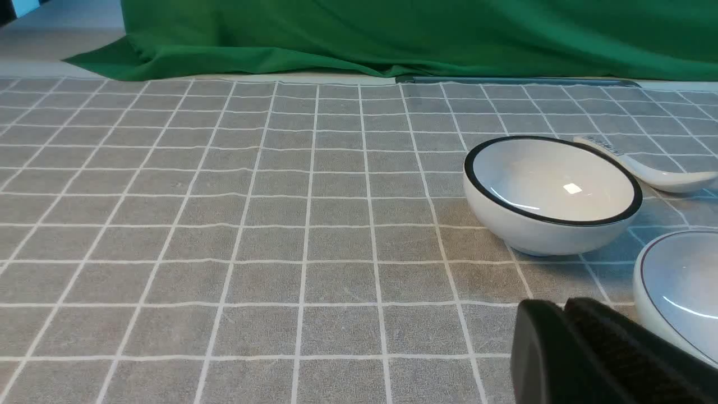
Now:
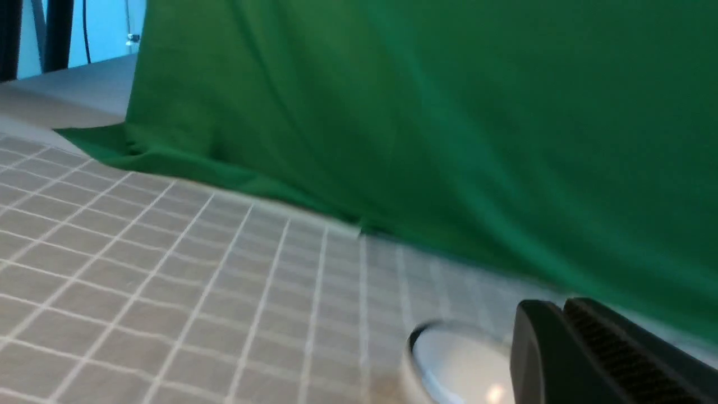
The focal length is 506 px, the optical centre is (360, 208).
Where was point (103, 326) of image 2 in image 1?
[166, 229]
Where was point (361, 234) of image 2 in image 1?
[397, 83]
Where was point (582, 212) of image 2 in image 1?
out of view
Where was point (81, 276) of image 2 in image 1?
[130, 190]
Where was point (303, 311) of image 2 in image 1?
[355, 167]
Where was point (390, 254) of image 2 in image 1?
[432, 93]
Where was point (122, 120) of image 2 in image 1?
[124, 33]
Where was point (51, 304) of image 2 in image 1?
[112, 222]
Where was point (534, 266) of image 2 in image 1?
[594, 61]
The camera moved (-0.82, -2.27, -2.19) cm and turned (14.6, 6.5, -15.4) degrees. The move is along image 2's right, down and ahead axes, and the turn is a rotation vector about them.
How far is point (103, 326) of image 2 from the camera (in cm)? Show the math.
Same point in image 1: (166, 229)
Lens distortion: small
Corrected for the turn = (166, 229) rotated by (-14.6, -6.5, 15.4) degrees = (73, 299)
Disparity in x = 73 - 103 = -30 px
Pixels from centre = 73 - 360 = -287 px
Depth = (focal length * move right - pixels from centre * move ahead) / disparity = (506 * (-0.82) - (-287) * (-2.19)) / (-30) = (-414.92 - 628.53) / (-30) = -1043.45 / (-30) = 34.8 cm
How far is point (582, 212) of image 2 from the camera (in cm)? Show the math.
Same point in image 1: out of view, so can't triangulate
Depth by eye ≈ 67.9 cm
